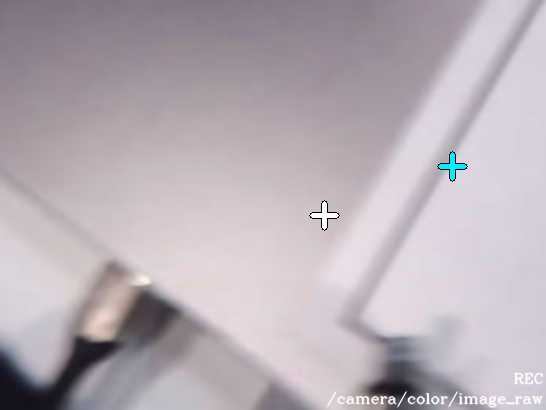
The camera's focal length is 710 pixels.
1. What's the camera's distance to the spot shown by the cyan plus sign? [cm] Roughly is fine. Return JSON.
{"result_cm": 11}
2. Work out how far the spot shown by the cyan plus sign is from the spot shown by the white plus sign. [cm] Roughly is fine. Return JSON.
{"result_cm": 2}
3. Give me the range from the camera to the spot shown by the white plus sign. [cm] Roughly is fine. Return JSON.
{"result_cm": 12}
